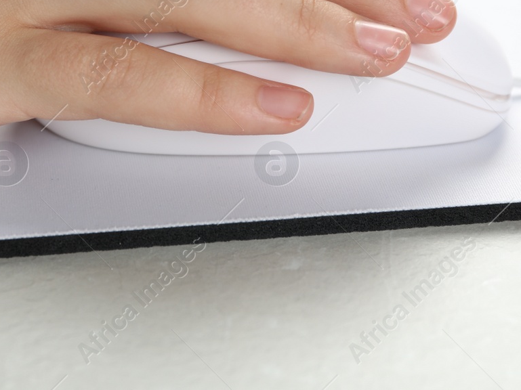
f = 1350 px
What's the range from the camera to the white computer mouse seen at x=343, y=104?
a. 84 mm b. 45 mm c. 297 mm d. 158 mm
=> c.
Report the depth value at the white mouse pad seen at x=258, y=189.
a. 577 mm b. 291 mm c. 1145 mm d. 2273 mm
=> b.
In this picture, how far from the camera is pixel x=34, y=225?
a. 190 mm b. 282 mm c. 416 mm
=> b.
